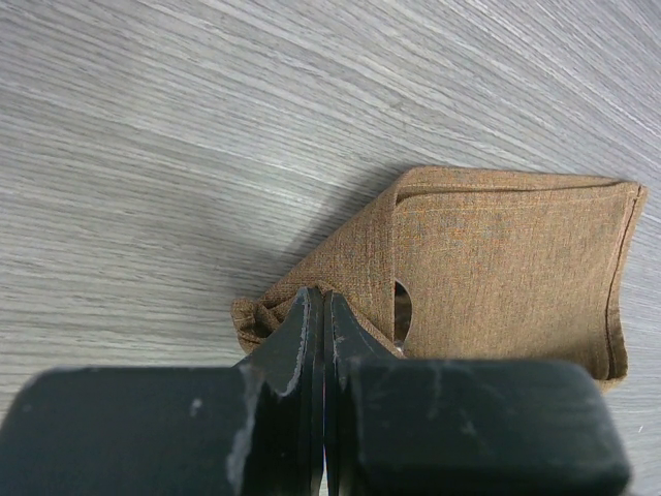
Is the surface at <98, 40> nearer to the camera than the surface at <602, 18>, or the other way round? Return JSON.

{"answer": "surface at <98, 40>"}

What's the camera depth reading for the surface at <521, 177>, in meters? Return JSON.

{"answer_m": 0.22}

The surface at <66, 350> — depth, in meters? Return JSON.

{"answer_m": 0.14}

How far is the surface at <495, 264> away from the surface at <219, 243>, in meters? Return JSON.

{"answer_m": 0.15}

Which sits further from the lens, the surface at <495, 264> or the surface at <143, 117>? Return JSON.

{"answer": "surface at <495, 264>"}

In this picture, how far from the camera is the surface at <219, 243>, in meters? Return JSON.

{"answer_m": 0.15}

